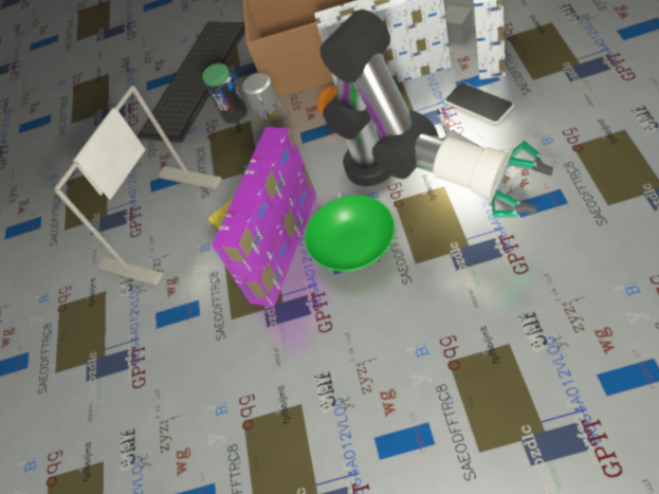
Along the camera's viewing axis, the keyboard at (189, 83) is 6 ft out.
The scene depth at the phone at (479, 103) is 5 ft.
The surface at (405, 119) lies at roughly 4 ft from the camera.
The range from the camera to the can at (263, 101) is 5 ft.
Seen from the camera, the box at (267, 217) lies at a depth of 4 ft.
The picture puts the surface at (15, 19) at a depth of 7 ft.
